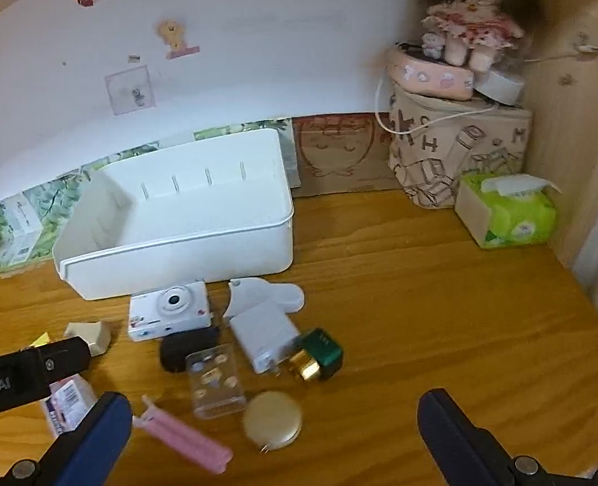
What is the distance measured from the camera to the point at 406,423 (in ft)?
0.88

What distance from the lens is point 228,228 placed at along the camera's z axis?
0.35 metres

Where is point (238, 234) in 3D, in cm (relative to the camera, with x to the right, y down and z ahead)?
(-6.3, -1.0, 35.7)

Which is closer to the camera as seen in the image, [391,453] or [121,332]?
[391,453]

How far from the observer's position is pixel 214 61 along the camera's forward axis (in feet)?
1.48

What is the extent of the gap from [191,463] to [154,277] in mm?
221

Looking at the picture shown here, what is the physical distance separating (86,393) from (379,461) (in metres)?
0.29

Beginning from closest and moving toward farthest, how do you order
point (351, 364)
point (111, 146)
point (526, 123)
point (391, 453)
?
point (391, 453) → point (351, 364) → point (526, 123) → point (111, 146)

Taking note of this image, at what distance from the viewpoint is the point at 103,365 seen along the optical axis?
12.98 inches

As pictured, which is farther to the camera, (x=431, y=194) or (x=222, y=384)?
(x=431, y=194)

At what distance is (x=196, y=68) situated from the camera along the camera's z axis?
451mm

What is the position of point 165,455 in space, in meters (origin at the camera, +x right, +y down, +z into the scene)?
(-0.121, 0.191, 0.254)

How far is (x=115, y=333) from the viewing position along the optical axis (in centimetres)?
36.4

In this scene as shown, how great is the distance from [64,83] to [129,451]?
528mm

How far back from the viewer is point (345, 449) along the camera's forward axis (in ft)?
0.84

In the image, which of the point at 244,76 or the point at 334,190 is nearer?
the point at 244,76

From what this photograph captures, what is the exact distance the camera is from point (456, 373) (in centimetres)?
30.0

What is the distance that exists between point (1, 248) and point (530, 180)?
3.150 feet

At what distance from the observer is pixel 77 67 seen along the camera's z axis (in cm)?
40.4

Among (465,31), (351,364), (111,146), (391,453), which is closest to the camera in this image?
(391,453)

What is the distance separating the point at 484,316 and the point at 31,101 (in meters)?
0.73

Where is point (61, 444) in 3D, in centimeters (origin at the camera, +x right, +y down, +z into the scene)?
(-6.4, 5.2, 6.5)

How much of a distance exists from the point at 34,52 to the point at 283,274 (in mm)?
526
